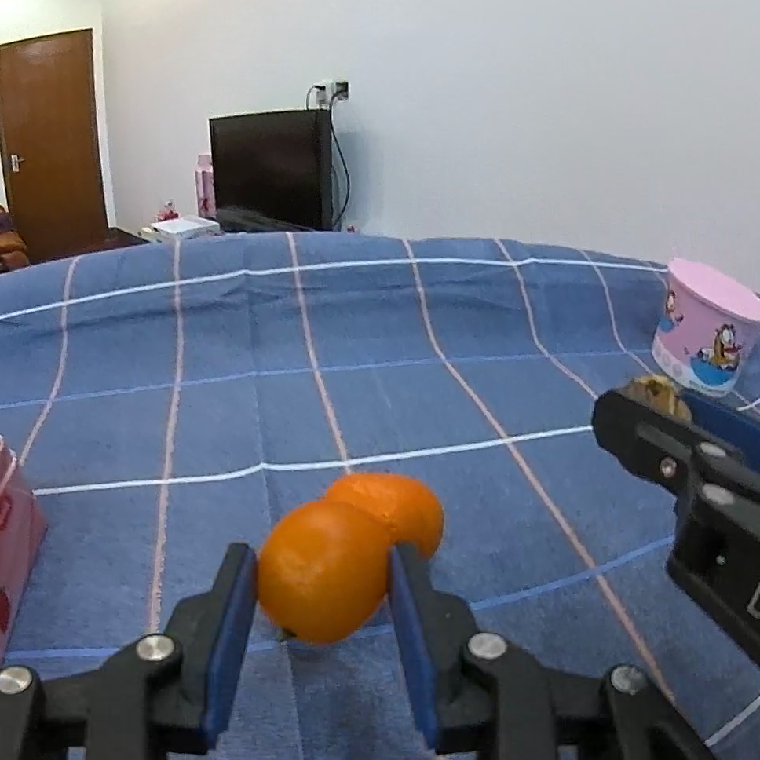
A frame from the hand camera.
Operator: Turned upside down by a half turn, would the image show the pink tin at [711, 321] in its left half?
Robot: yes
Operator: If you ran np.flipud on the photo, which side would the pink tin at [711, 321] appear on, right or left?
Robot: right
